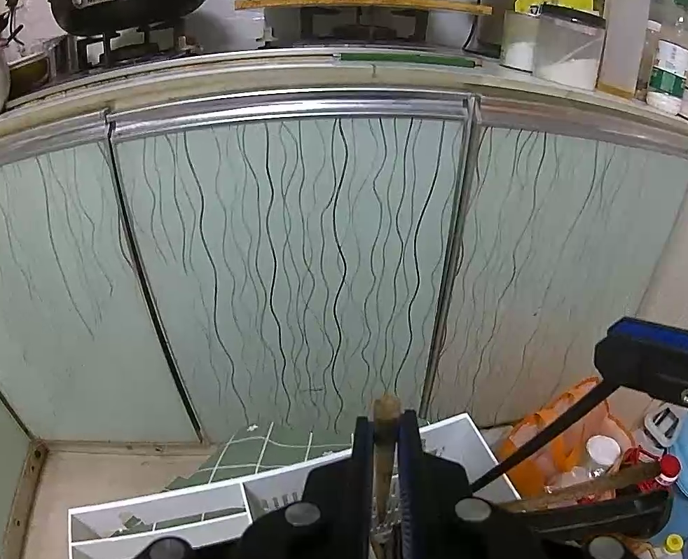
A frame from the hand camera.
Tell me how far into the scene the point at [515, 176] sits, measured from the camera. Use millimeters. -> 535 mm
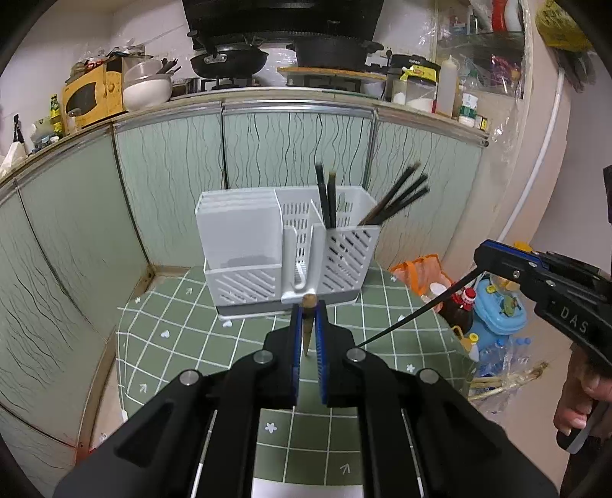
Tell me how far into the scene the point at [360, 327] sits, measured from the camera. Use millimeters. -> 367 mm
